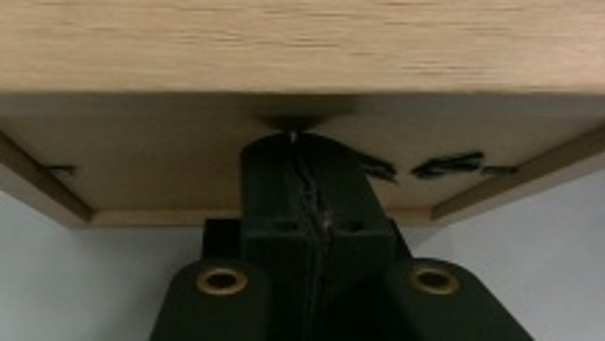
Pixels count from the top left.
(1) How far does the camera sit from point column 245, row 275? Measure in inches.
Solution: Estimated at 2.7 in.
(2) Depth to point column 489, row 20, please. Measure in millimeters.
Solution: Depth: 75 mm.
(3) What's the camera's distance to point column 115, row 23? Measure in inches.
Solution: 2.6 in or so.
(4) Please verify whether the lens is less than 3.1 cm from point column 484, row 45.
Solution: No
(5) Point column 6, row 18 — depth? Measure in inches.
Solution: Point column 6, row 18 sits about 2.6 in away.
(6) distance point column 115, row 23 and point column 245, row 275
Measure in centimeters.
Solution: I get 3.3 cm.
